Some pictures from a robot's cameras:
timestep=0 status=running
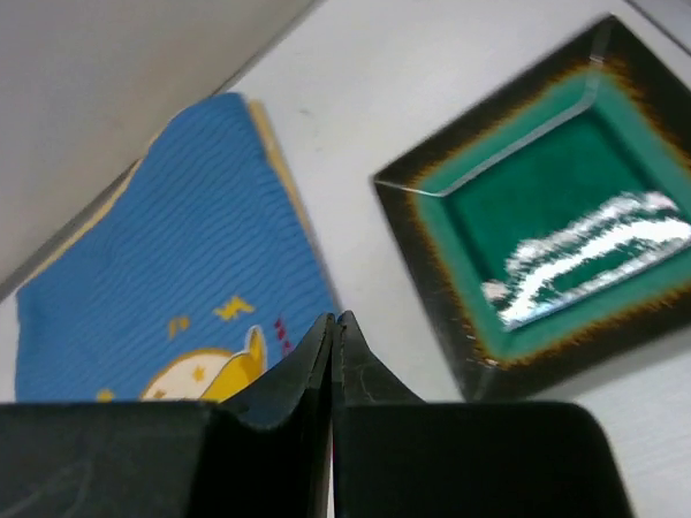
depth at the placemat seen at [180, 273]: 48 cm
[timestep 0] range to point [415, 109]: 38 cm
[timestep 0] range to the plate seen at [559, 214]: 29 cm
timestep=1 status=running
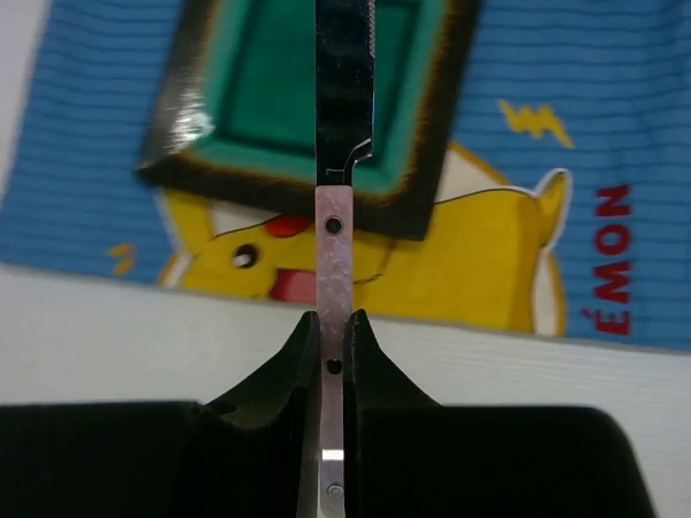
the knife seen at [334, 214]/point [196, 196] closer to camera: the knife seen at [334, 214]
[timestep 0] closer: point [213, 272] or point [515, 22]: point [515, 22]
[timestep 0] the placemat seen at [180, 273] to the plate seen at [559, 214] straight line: 37 cm
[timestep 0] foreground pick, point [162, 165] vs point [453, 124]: point [453, 124]
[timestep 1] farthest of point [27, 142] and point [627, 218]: point [27, 142]
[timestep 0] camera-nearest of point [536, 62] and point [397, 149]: point [536, 62]
